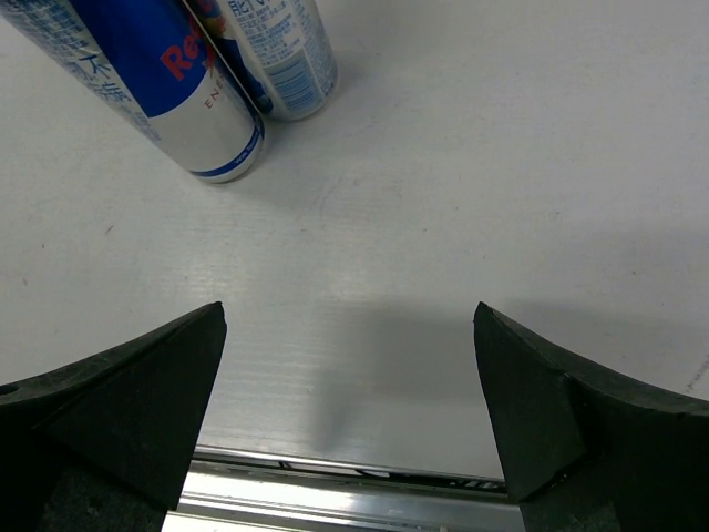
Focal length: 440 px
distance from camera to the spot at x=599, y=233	20.0 cm.
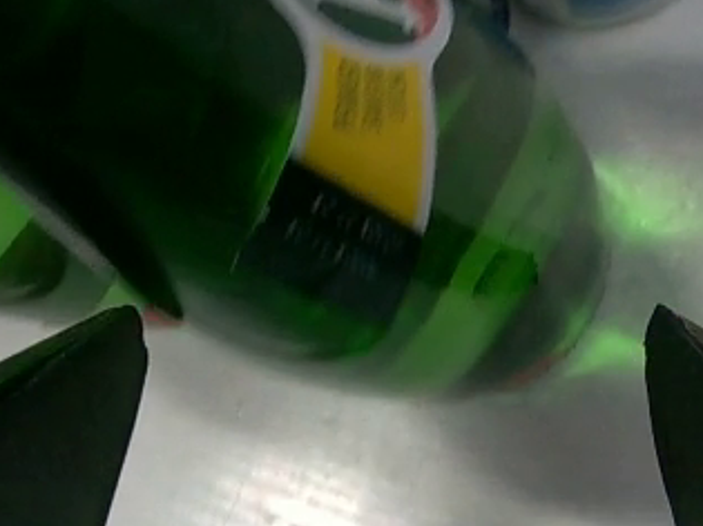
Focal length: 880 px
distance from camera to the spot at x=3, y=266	16.2 cm.
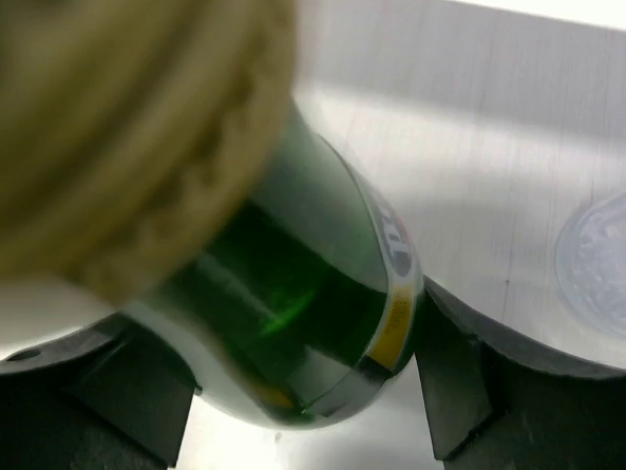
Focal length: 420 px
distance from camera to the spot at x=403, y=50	22.7 cm.
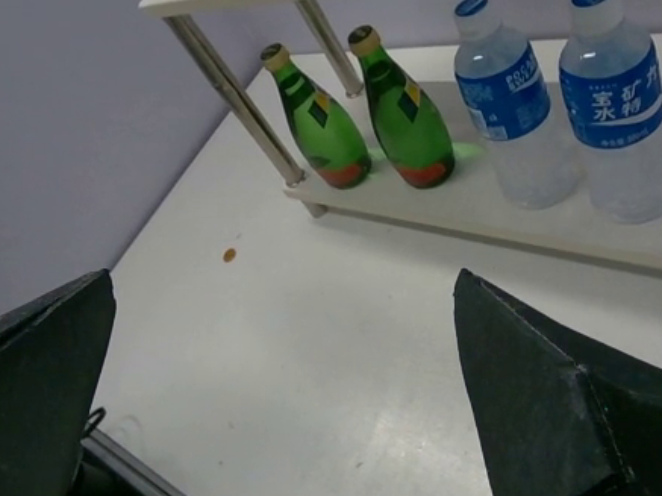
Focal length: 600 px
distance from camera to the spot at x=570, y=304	56.0 cm.
